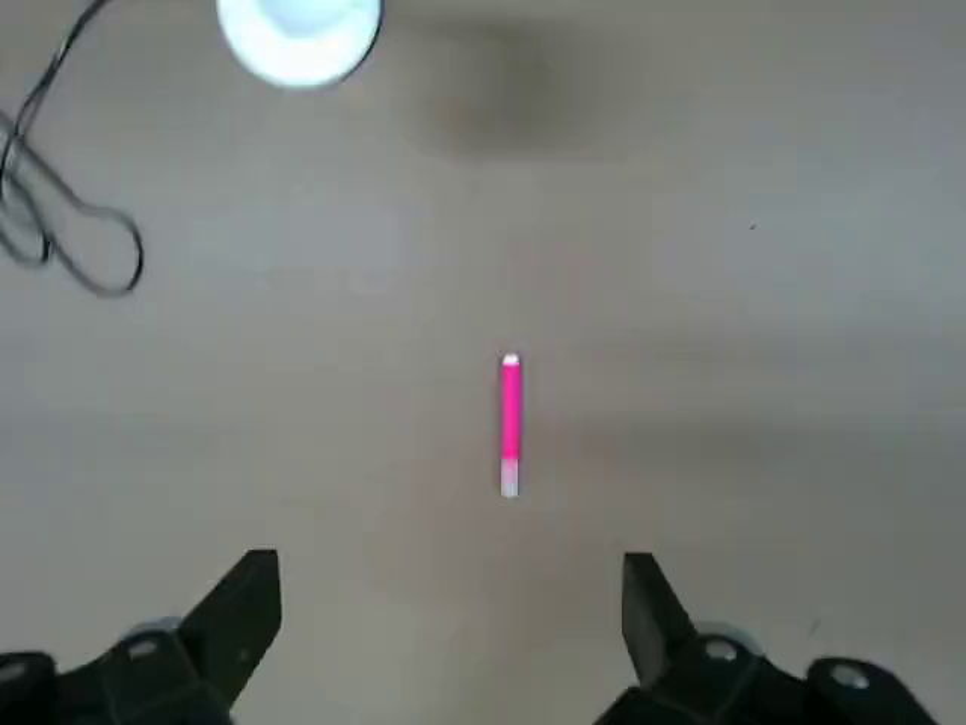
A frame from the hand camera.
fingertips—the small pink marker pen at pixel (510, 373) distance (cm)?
38.6 cm

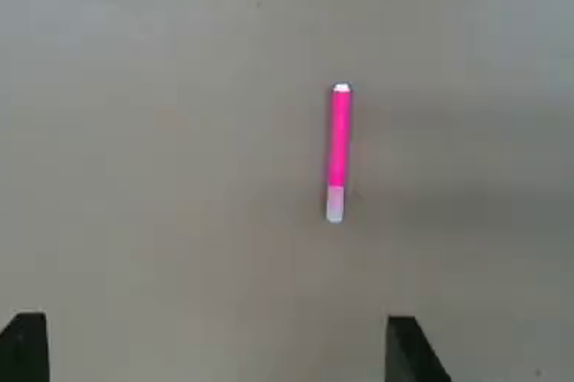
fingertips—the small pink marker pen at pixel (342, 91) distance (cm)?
39.9 cm

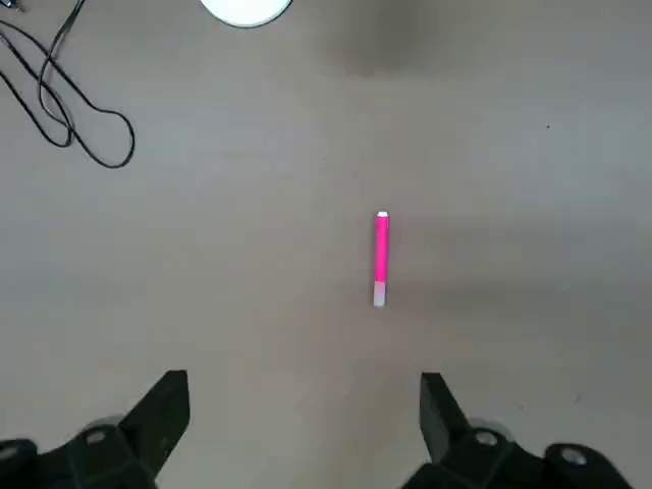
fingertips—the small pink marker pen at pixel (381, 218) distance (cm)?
39.7 cm

